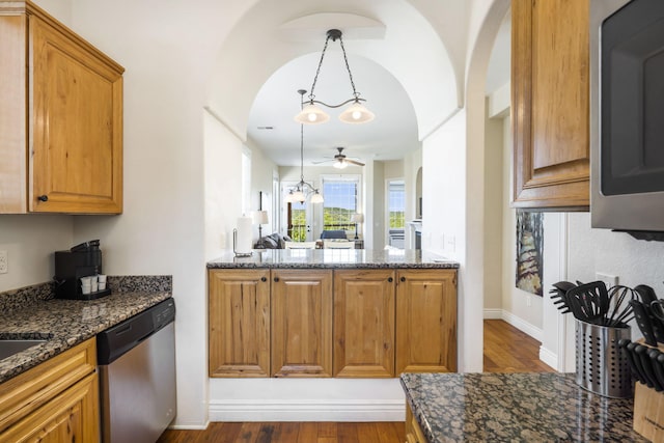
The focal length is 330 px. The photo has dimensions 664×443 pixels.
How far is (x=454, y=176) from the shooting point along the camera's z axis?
2.35 metres

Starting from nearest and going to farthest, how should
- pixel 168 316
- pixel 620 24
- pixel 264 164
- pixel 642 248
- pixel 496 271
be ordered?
pixel 620 24 < pixel 642 248 < pixel 168 316 < pixel 496 271 < pixel 264 164

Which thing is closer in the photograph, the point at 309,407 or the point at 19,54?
the point at 19,54

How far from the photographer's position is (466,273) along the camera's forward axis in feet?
7.19

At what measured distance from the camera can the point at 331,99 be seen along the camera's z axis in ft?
15.8

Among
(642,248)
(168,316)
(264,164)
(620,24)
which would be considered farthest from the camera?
(264,164)

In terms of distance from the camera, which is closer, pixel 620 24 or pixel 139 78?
pixel 620 24

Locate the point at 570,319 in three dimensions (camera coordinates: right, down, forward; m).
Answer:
(1.61, 0.66, 2.25)

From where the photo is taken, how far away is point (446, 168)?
2.49 metres

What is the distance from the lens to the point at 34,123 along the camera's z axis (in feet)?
4.96

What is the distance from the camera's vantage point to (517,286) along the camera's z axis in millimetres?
4070

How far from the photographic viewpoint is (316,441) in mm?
2084

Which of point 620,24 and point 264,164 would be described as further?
point 264,164

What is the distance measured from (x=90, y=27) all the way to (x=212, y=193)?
1.28m

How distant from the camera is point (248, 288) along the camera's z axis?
7.36ft

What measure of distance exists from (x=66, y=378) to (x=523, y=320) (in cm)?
434

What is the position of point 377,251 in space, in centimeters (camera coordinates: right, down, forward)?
(40, 26, 290)

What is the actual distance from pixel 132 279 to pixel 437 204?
89.5 inches

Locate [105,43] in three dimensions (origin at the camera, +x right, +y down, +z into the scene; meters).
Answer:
(-1.46, -1.15, 2.13)

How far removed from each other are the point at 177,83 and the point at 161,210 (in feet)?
2.71

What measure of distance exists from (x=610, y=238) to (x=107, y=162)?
248cm

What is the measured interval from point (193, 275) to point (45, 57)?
1.35 metres

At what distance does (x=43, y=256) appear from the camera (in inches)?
76.5
